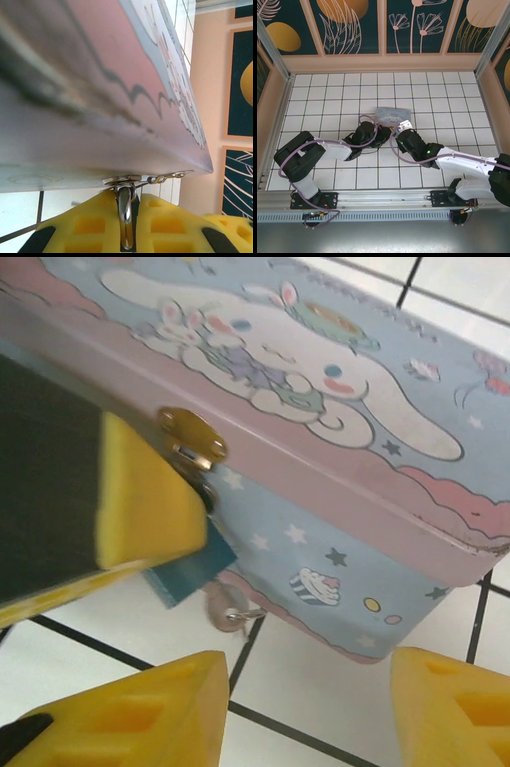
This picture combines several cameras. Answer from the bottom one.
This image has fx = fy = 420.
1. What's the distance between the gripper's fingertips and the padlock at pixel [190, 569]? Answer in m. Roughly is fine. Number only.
0.04
